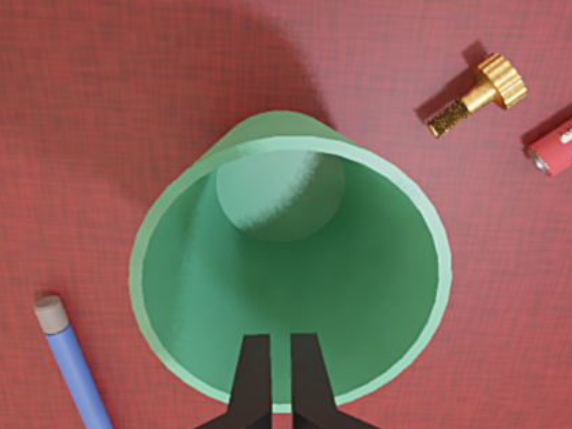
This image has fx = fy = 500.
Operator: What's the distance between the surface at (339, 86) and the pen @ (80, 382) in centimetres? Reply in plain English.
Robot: Close to 17.1 cm.
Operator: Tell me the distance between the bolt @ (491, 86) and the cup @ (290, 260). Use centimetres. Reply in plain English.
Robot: ~9.6 cm
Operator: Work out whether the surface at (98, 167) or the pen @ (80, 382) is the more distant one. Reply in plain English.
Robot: The pen @ (80, 382) lies farther out.
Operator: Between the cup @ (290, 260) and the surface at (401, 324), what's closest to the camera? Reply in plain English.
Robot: It's the surface at (401, 324).
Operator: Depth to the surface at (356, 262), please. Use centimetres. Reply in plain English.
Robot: Maybe 17.3 cm.
